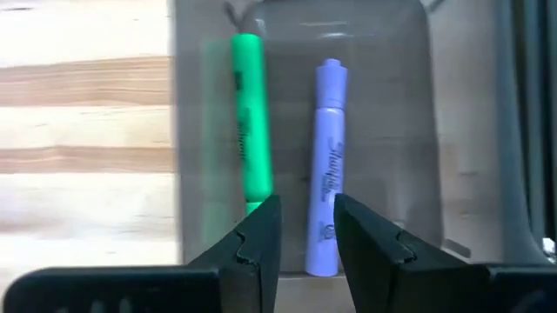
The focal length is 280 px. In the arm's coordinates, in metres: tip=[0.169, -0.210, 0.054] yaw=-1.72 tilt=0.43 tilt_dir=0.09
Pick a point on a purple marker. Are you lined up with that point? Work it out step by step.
Purple marker: pixel (322, 256)
Going straight down, the gripper lands at: (312, 193)
Gap right in the image ≈ 0.006 m
Gap up in the image ≈ -0.036 m
Image right, in the arm's axes = (cos(yaw), sin(yaw)) = (cos(-1.72), sin(-1.72)) = (-0.149, -0.989)
Image up, in the arm's axes = (-sin(yaw), cos(yaw)) = (0.989, -0.149)
Move = gap right * image right + gap up * image up = 0.006 * (-0.149, -0.989) + (-0.036) * (0.989, -0.149) = (-0.036, -0.001) m
Goal = tip + move = (0.169, -0.210) + (-0.036, -0.001) = (0.133, -0.211) m
Distance to move = sqrt((-0.036)^2 + (-0.001)^2) = 0.036 m
Lined up (within 0.02 m)? 0.036 >= 0.02, so no
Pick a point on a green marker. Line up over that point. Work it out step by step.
Green marker: pixel (248, 56)
Going straight down, the gripper lands at: (312, 193)
Gap right in the image ≈ -0.036 m
Gap up in the image ≈ 0.078 m
Image right, in the arm's axes = (cos(yaw), sin(yaw)) = (cos(-1.72), sin(-1.72)) = (-0.149, -0.989)
Image up, in the arm's axes = (-sin(yaw), cos(yaw)) = (0.989, -0.149)
Move = gap right * image right + gap up * image up = -0.036 * (-0.149, -0.989) + 0.078 * (0.989, -0.149) = (0.083, 0.024) m
Goal = tip + move = (0.169, -0.210) + (0.083, 0.024) = (0.252, -0.186) m
Distance to move = sqrt(0.083^2 + 0.024^2) = 0.086 m
Lined up to begin with (within 0.02 m)? 0.086 >= 0.02, so no
